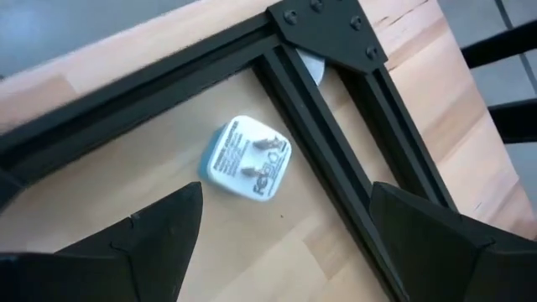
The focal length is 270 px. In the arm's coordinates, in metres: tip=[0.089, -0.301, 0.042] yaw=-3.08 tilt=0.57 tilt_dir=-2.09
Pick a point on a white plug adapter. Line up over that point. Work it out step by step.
White plug adapter: pixel (246, 158)
Where the gripper would land: (281, 194)
Gap right in the picture: about -0.016 m
Gap up in the picture: about 0.015 m
Picture right, in the arm's axes = (cos(yaw), sin(yaw)) = (cos(-3.08), sin(-3.08)) = (-0.998, -0.062)
Picture up, in the arm's axes = (-sin(yaw), cos(yaw)) = (0.062, -0.998)
Move = gap right * picture right + gap up * picture up = -0.016 * (-0.998, -0.062) + 0.015 * (0.062, -0.998) = (0.017, -0.014) m
New position = tip + move = (0.089, -0.301) + (0.017, -0.014) = (0.106, -0.315) m
Distance to move = sqrt(0.017^2 + (-0.014)^2) = 0.022 m
Lined up already (within 0.02 m)? 0.022 >= 0.02, so no
